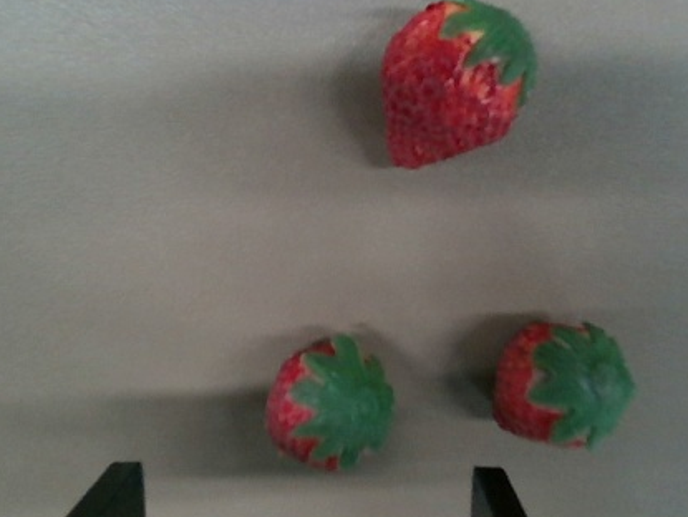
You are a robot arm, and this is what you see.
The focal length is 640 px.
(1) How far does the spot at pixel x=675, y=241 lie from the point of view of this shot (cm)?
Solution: 16.4 cm
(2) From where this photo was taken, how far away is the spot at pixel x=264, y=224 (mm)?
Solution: 162 mm
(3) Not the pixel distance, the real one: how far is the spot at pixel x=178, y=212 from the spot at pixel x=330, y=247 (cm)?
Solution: 3.9 cm
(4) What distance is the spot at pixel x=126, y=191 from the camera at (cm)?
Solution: 15.8 cm
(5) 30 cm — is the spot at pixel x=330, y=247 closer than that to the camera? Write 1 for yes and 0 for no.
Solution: 1
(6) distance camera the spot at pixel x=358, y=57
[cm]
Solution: 14.8 cm
